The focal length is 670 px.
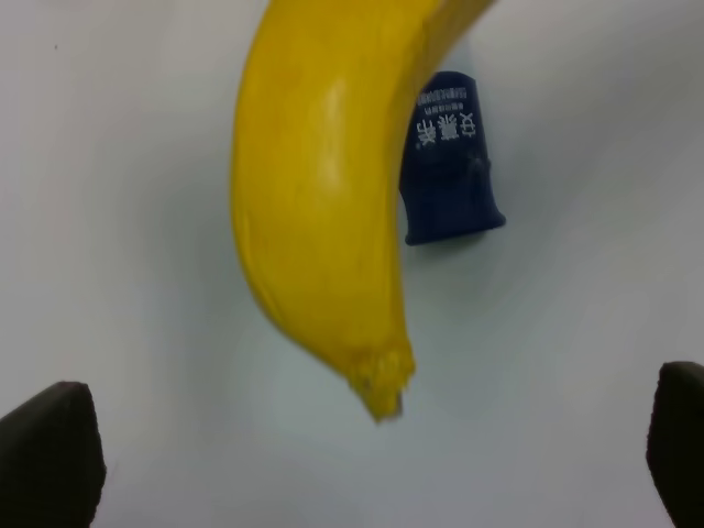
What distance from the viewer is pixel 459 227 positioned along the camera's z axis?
0.306 m

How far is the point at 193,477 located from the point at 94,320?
0.351 feet

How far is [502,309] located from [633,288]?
0.063 m

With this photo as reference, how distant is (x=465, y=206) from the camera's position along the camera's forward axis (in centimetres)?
30.3

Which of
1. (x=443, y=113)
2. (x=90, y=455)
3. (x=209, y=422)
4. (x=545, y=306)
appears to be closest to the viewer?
(x=90, y=455)

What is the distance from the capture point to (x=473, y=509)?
13.88 inches

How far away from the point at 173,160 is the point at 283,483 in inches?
7.50

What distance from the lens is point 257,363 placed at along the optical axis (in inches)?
14.70

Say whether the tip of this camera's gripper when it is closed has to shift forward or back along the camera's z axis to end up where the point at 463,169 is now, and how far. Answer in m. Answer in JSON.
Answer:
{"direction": "forward", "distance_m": 0.188}

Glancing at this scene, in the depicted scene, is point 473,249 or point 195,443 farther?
point 195,443

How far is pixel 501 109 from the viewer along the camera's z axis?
340 mm

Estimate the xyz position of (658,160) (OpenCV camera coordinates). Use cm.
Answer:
(14.6, -5.1, 32.6)

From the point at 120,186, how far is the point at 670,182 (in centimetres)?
29.1

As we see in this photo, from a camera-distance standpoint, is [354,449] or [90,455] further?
[354,449]

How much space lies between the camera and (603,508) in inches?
13.35

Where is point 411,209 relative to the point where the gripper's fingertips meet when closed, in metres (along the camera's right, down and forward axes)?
(0.023, -0.054, 0.198)

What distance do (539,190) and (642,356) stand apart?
0.096 meters

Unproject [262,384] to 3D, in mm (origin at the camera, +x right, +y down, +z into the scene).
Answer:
(-52, 66, 373)

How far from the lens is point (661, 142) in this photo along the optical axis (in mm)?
325

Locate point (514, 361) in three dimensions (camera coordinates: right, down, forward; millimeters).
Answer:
(81, 49, 345)

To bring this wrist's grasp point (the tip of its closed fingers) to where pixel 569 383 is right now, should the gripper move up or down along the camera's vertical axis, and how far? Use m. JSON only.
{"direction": "down", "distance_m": 0.031}

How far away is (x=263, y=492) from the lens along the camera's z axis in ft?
1.233

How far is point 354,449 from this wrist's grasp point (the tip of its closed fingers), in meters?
0.255

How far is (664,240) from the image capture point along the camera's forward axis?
327 millimetres

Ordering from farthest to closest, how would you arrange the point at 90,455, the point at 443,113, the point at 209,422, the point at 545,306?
the point at 209,422
the point at 545,306
the point at 443,113
the point at 90,455

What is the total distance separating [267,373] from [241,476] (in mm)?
61

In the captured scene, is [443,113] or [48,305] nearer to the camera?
[443,113]
